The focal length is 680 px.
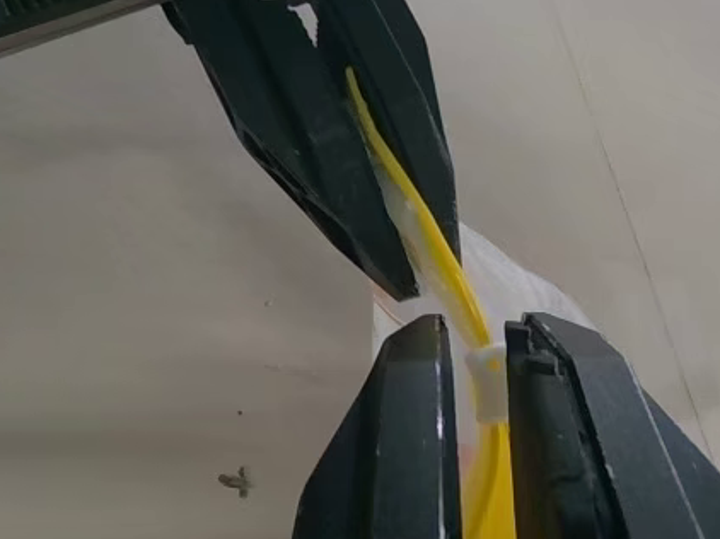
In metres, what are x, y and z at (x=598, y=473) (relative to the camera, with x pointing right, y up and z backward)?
(0.023, -0.019, -0.062)

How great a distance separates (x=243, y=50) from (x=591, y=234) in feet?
0.767

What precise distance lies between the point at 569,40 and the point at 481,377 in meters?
0.358

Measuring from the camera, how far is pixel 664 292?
1.066ft

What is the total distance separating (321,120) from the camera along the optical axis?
12.1cm

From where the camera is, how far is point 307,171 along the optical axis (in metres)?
0.121

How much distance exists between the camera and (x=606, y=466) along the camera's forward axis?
0.061 metres

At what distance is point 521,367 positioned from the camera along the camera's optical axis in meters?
0.079

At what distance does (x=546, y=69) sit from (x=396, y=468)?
34.7cm

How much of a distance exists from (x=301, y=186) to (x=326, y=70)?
2.2 centimetres

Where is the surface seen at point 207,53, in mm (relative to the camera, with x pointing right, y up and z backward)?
(-28, 39, -124)

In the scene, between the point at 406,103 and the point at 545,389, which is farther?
the point at 406,103

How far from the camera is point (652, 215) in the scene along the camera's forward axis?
35.5 centimetres

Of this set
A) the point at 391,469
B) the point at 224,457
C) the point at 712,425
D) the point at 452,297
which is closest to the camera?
the point at 391,469

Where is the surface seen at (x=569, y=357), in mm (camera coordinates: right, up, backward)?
(24, -10, -75)

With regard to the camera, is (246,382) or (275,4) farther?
(246,382)

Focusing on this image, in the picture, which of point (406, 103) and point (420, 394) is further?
point (406, 103)

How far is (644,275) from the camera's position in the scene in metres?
0.323

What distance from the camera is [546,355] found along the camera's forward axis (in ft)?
0.258

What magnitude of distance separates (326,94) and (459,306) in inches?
1.78

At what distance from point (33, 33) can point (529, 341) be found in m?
0.112

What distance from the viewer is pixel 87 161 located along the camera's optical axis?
0.192 metres

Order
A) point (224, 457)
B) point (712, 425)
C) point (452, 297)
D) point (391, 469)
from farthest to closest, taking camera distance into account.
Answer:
point (712, 425)
point (224, 457)
point (452, 297)
point (391, 469)
